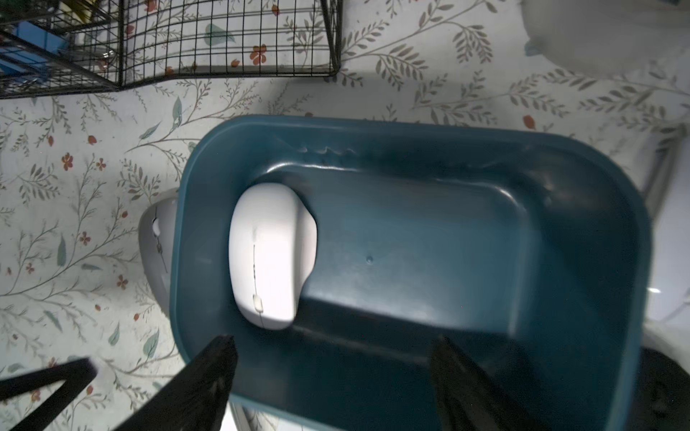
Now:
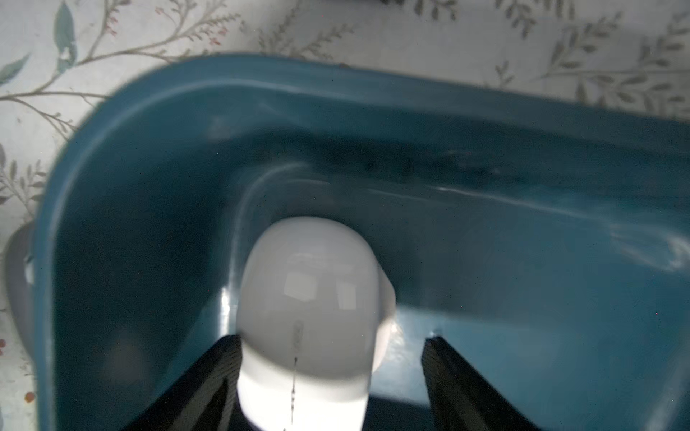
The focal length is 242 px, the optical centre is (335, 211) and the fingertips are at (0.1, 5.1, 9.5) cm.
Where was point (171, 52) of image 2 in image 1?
[226, 115]
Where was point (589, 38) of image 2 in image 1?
[433, 88]
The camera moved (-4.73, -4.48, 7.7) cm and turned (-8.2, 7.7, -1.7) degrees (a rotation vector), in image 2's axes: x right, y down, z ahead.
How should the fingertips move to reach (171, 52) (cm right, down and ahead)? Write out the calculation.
In image 1: (226, 115)
Lens distortion: small
Without the rotation = (226, 115) rotated by (8.2, -7.7, 1.7) degrees = (178, 58)
Disparity in x = 178 - 171 = 7 px, too small to triangulate
Depth by eye ≈ 10.5 cm
Right of the camera ≈ -7.1 cm
Down from the camera ≈ -6.4 cm
Offset = (right, down, depth) - fingertips = (-7.1, -6.4, 10.5) - (0.1, 5.1, 9.5) = (-7.2, -11.5, 1.0) cm
Would the fingertips close on that exact spot? no
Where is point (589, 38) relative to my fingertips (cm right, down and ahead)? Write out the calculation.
In image 1: (433, 88)
Lens distortion: small
Without the rotation = (433, 88) rotated by (8.2, -7.7, 1.7) degrees = (408, 51)
Disparity in x = 408 - 589 = -181 px
Pixels from centre = 408 - 335 = 73 px
Depth = (focal length × move right - pixels from centre × move ahead) / disparity = (242 × (-4.73) - 73 × 7.7) / (-181) = (-1144.66 - 562.1) / (-181) = -1706.76 / (-181) = 9.4 cm
Right of the camera ≈ 9.9 cm
Down from the camera ≈ -6.3 cm
Offset = (right, down, depth) - fingertips = (9.9, -6.3, 9.4) - (0.1, 5.1, 9.5) = (9.8, -11.4, -0.1) cm
Would the fingertips close on that exact spot? no
